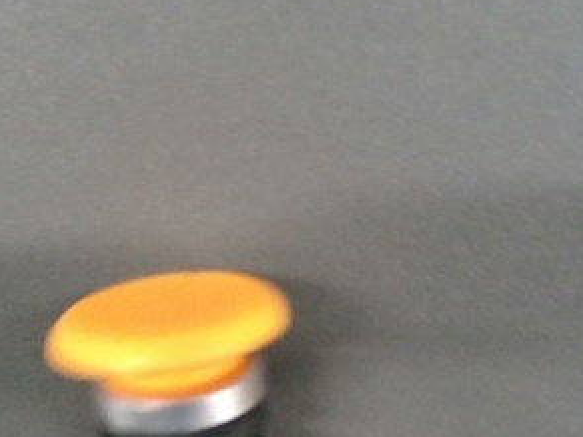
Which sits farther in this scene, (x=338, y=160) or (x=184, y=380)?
(x=338, y=160)

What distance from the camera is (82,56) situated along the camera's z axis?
139 mm

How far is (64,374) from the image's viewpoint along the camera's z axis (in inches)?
5.82

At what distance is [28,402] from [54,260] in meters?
0.030

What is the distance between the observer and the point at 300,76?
141mm

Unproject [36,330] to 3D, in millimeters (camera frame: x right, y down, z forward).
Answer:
(-50, 22, 146)

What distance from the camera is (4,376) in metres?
0.148

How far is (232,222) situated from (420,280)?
3.7 centimetres

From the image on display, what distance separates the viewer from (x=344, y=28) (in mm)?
140

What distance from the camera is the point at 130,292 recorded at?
14.0cm

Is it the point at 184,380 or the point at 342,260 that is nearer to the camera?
the point at 184,380

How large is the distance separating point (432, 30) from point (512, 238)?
0.040 metres

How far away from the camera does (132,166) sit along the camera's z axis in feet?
0.467

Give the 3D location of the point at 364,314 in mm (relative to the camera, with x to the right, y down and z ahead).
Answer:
(14, 18, 148)

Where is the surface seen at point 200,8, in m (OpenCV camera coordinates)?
(-0.016, -0.037, 0.139)

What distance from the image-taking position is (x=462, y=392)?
150 mm

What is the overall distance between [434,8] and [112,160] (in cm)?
6.3

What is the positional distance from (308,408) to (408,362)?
2.1 centimetres

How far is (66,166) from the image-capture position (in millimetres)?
142
